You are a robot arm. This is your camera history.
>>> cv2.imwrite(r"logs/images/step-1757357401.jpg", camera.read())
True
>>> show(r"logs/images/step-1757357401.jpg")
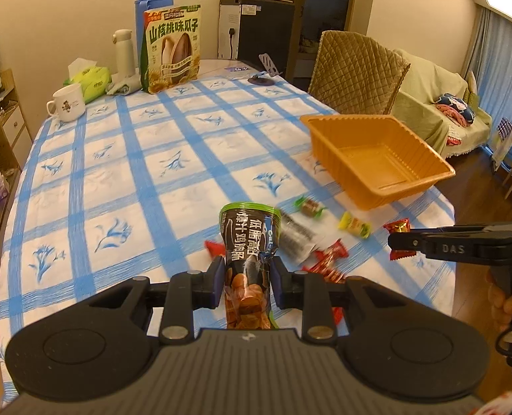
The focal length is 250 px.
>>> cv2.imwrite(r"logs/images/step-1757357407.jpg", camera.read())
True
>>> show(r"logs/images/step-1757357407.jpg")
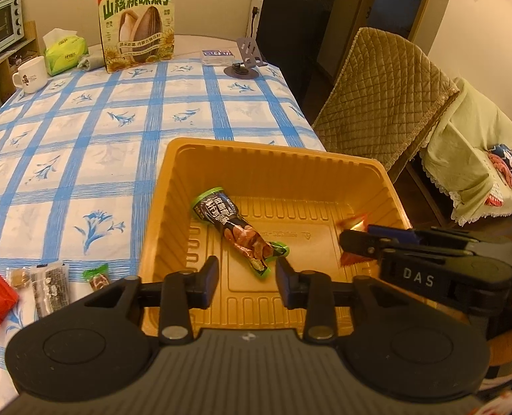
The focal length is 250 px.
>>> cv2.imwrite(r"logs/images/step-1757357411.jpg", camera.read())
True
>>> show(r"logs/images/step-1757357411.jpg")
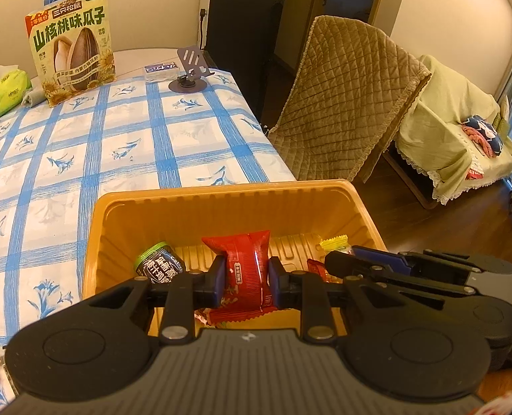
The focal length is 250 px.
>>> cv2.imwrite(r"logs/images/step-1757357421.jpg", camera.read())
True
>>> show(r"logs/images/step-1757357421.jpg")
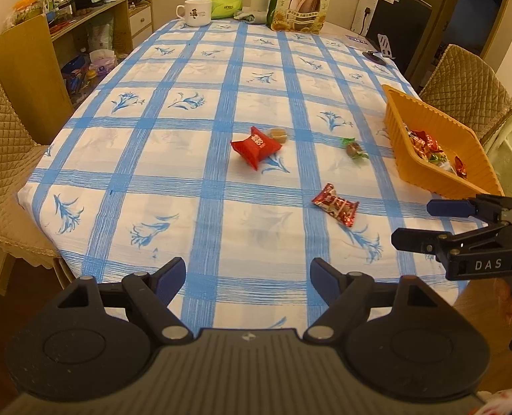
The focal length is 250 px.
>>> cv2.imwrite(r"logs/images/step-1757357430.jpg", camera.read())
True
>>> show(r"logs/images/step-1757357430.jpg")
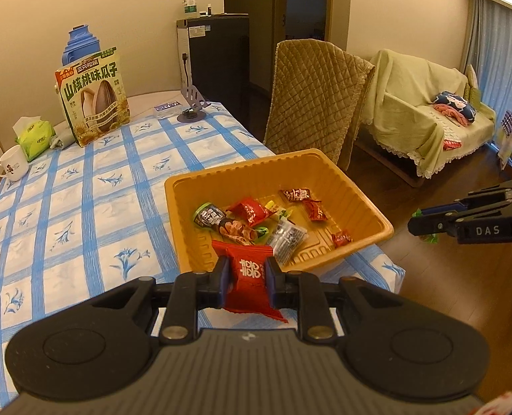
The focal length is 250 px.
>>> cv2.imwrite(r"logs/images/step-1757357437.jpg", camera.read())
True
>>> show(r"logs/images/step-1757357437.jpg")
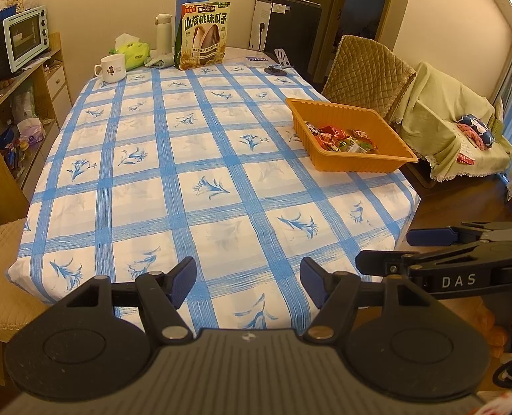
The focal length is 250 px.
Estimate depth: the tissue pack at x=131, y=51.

68.7 centimeters

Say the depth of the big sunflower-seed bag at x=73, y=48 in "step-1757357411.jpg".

34.6 centimeters

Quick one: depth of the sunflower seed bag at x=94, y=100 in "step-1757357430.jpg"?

54.3 centimeters

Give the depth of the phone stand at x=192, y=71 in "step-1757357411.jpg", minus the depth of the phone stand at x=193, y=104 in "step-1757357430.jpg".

-18.7 centimeters

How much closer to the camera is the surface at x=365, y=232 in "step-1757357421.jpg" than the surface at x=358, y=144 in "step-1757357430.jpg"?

175.9 centimeters

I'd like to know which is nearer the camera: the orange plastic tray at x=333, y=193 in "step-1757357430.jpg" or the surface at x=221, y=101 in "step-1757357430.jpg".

the orange plastic tray at x=333, y=193 in "step-1757357430.jpg"

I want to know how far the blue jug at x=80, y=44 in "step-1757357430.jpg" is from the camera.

48.2 centimeters

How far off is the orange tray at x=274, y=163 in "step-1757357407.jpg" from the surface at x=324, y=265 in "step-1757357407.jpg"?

13.2 centimeters

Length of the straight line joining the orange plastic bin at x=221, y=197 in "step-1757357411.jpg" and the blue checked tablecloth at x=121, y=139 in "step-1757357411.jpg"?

24.6 centimeters

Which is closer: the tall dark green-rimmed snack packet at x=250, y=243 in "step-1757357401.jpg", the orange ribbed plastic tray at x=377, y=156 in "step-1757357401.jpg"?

the tall dark green-rimmed snack packet

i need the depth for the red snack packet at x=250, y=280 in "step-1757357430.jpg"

12.9 centimeters

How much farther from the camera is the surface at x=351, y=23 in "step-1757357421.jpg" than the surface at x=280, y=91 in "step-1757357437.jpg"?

38.6 centimeters

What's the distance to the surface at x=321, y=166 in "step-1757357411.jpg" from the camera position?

84.2 centimeters

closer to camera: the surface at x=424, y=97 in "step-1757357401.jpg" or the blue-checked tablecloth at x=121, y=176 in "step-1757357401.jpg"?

the blue-checked tablecloth at x=121, y=176 in "step-1757357401.jpg"

